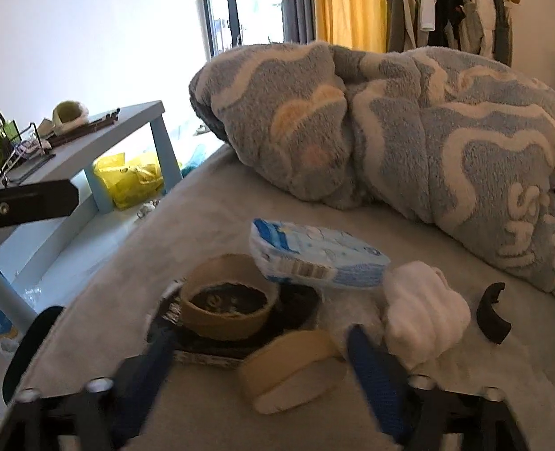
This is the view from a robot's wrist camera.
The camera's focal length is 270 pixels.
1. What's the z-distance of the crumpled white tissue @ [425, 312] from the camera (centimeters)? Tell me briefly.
12.1 centimeters from the camera.
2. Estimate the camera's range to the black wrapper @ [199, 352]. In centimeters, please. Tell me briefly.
12.3 centimeters.
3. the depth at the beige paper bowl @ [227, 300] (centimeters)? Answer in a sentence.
It's roughly 15.3 centimeters from the lens.
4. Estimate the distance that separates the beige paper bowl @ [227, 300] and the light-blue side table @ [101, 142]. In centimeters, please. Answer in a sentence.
My estimate is 59.4 centimeters.
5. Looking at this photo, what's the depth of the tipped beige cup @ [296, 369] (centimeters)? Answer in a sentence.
The camera is 9.5 centimeters from the tipped beige cup @ [296, 369].
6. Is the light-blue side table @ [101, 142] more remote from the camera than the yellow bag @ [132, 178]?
No
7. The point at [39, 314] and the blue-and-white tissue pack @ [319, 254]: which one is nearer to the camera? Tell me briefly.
the blue-and-white tissue pack @ [319, 254]
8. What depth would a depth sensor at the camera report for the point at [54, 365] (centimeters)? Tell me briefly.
12.3 centimeters, roughly.
